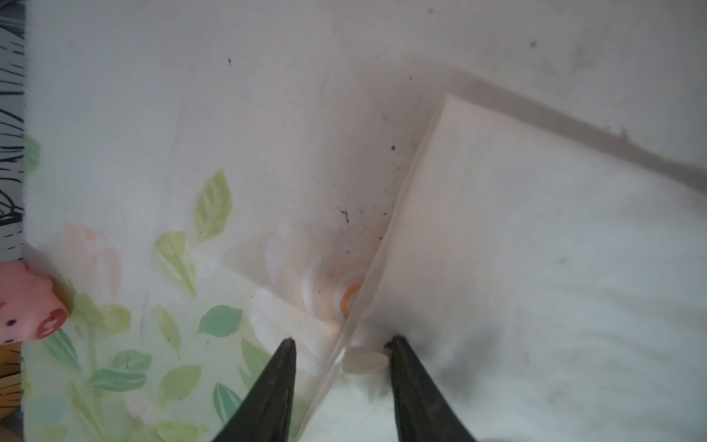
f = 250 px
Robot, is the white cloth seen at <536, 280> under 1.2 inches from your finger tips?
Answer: no
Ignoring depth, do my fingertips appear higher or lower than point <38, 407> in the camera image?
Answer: higher
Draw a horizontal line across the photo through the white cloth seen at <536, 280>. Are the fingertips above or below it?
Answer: below
